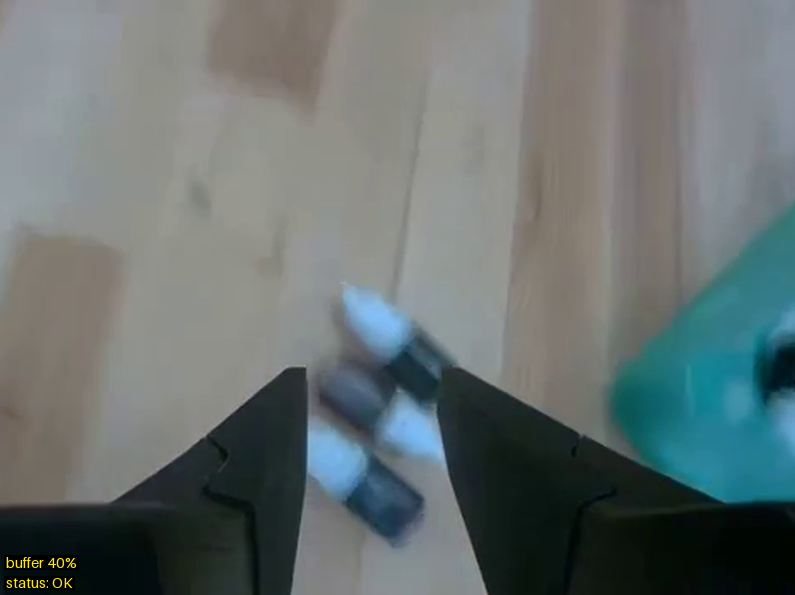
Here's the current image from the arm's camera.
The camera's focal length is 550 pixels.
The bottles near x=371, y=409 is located 71 millimetres from the end effector's fingertips.
